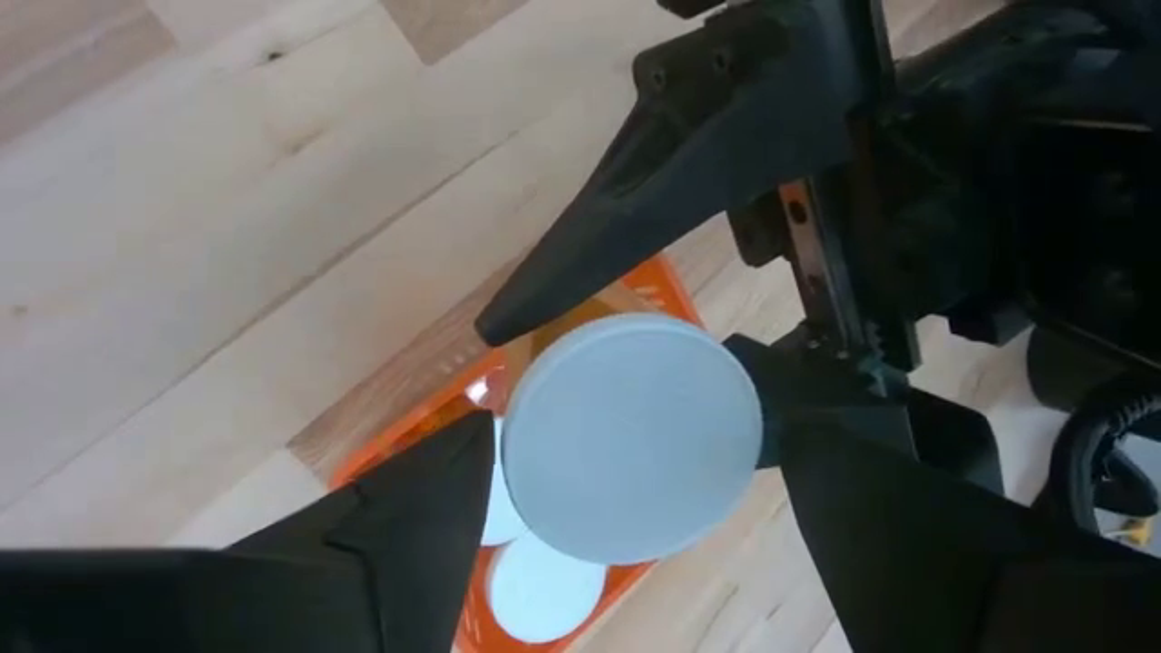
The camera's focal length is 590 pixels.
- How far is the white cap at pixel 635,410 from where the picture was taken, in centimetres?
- Roughly 9.9 cm.
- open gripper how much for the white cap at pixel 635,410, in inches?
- I'd say 1.7 in.
